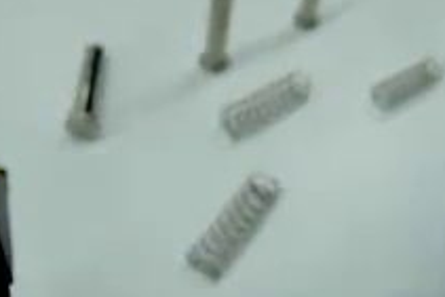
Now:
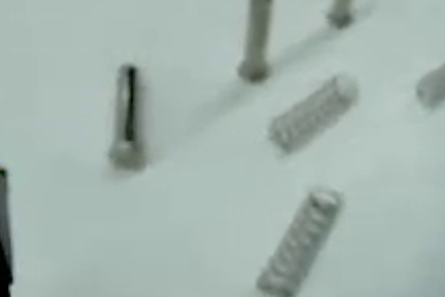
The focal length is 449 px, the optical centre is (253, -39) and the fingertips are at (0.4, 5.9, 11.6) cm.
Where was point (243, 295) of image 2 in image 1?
[175, 270]
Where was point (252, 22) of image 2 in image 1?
[213, 16]
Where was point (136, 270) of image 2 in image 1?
[76, 234]
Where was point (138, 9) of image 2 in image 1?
out of view
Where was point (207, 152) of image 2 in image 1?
[159, 132]
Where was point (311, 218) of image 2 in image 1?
[248, 202]
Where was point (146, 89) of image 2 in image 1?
[110, 69]
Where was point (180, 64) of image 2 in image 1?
[145, 49]
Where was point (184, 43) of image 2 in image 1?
[152, 30]
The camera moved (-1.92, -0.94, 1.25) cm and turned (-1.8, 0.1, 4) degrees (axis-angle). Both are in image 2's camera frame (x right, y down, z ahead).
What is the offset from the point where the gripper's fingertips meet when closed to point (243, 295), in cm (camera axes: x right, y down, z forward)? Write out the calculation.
Same point in image 1: (175, 270)
Lens distortion: too large to triangulate
Depth ~ 13.8 cm
Right of the camera ~ -0.4 cm
Down from the camera ~ 12.9 cm
From the fingertips = (right, down, depth) - fingertips = (-0.4, 12.9, 13.8) - (0.4, 5.9, 11.6) = (-0.8, 7.0, 2.2) cm
Between the fingers? no
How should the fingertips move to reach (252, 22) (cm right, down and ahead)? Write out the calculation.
Same point in image 1: (213, 16)
Lens distortion: small
Without the rotation = (213, 16) rotated by (1.8, -0.1, -4) degrees = (216, 4)
Disparity in x = 216 - 252 = -36 px
Pixels from centre = 216 - 253 = -37 px
Depth = (focal length * move right - pixels from centre * move ahead) / disparity = (449 * (-1.92) - (-37) * 1.25) / (-36) = (-862.08 - (-46.25)) / (-36) = -815.83 / (-36) = 22.7 cm
Right of the camera = (x - centre x) * depth / focal length = (252 - 253) * 22.7 / 449 = -0.1 cm
Down from the camera = (y - centre y) * depth / focal length = (22 - (-39)) * 22.7 / 449 = 3.1 cm
From the fingertips = (right, down, depth) - fingertips = (-0.1, 3.1, 22.7) - (0.4, 5.9, 11.6) = (-0.5, -2.8, 11.1) cm
Between the fingers? no
